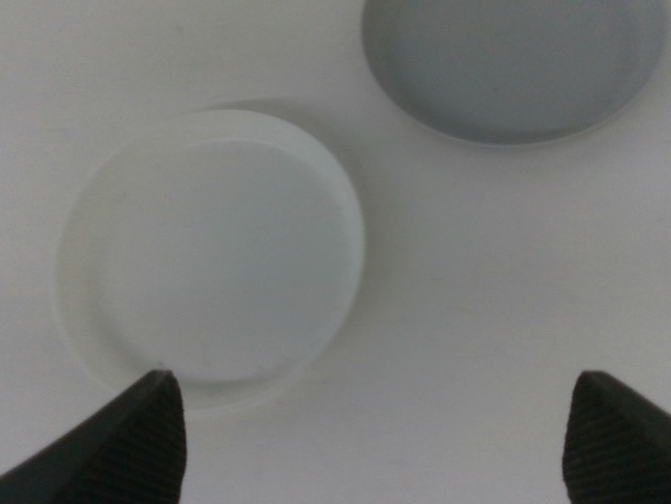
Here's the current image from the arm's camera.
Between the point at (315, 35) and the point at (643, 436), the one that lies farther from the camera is the point at (315, 35).
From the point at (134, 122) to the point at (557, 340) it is 30.3 centimetres.
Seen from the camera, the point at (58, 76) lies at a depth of 45.8 centimetres.
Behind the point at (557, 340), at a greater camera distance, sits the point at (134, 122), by 9.6 centimetres.
